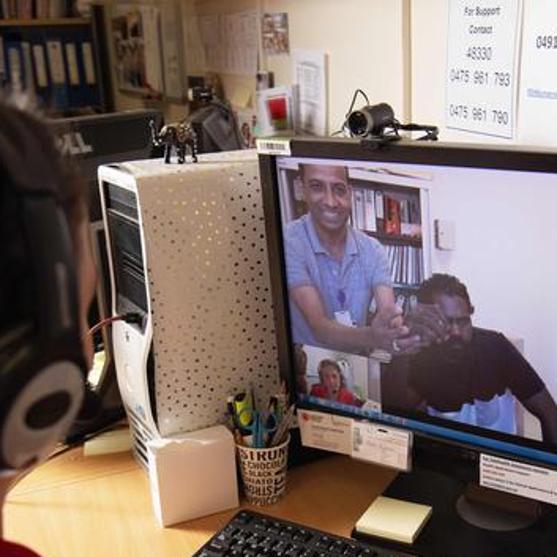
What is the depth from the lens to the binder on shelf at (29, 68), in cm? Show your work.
Edge pixels: (25, 41), (31, 94)
Actual span across the line of sight ≈ 23.1 cm
Apparent span = √((31 - 25)² + (94 - 41)²) = 53 px
Focal length ≈ 800 px
Distance from the camera = focal length × actual span / apparent span = 800 × 23.1 / 53 = 348.7 cm
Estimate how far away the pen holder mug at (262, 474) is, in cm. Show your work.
Edge pixels: (288, 436), (247, 501)
Actual span across the line of sight ≈ 10.4 cm
Apparent span = √((288 - 247)² + (501 - 436)²) = 77 px
Distance from the camera = focal length × actual span / apparent span = 800 × 10.4 / 77 = 108.1 cm
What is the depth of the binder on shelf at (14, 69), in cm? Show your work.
Edge pixels: (13, 41), (17, 92)
Actual span across the line of sight ≈ 22.0 cm
Apparent span = √((17 - 13)² + (92 - 41)²) = 51 px
Distance from the camera = focal length × actual span / apparent span = 800 × 22.0 / 51 = 345.1 cm
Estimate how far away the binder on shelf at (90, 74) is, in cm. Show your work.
Edge pixels: (85, 41), (95, 107)
Actual span across the line of sight ≈ 29.6 cm
Apparent span = √((95 - 85)² + (107 - 41)²) = 67 px
Distance from the camera = focal length × actual span / apparent span = 800 × 29.6 / 67 = 353.4 cm
